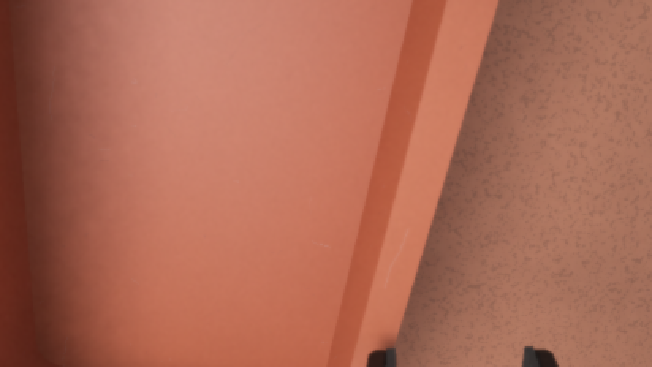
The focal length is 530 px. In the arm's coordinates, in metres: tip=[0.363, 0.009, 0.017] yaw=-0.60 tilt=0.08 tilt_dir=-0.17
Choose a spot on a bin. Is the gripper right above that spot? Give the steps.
Bin: at (166, 203)
Spot straight below the gripper: (428, 229)
Offset right in the image ~ -0.070 m
Offset up in the image ~ 0.012 m
Image right, in the arm's axes = (cos(yaw), sin(yaw)) = (cos(-0.60), sin(-0.60)) = (0.825, -0.565)
Image up, in the arm's axes = (-sin(yaw), cos(yaw)) = (0.565, 0.825)
Move = offset right * image right + offset up * image up = -0.070 * (0.825, -0.565) + 0.012 * (0.565, 0.825) = (-0.051, 0.049) m
Target = tip + move = (0.363, 0.009) + (-0.051, 0.049) = (0.312, 0.058) m
Distance to move = sqrt((-0.051)**2 + 0.049**2) = 0.071 m
Lined up (within 0.02 m)? 0.071 >= 0.02, so no
